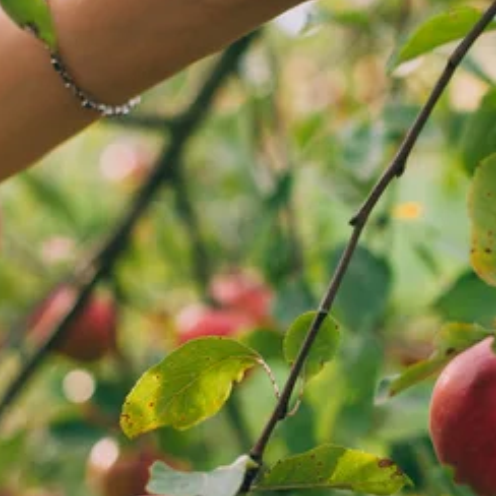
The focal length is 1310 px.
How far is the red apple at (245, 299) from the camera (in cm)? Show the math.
Opposite edges: (211, 298), (272, 298)
Real size ≈ 8.4 cm
Apparent size = 272 - 211 = 61 px
Distance from the camera = focal length × real size / apparent size = 1310 × 8.4 / 61 = 180.4 cm
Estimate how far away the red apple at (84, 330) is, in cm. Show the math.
Opposite edges: (32, 324), (117, 324)
Real size ≈ 12.2 cm
Apparent size = 117 - 32 = 85 px
Distance from the camera = focal length × real size / apparent size = 1310 × 12.2 / 85 = 188.0 cm
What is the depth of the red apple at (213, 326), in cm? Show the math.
Opposite edges: (175, 326), (248, 318)
Real size ≈ 9.2 cm
Apparent size = √((248 - 175)² + (326 - 318)²) = 73 px
Distance from the camera = focal length × real size / apparent size = 1310 × 9.2 / 73 = 165.1 cm
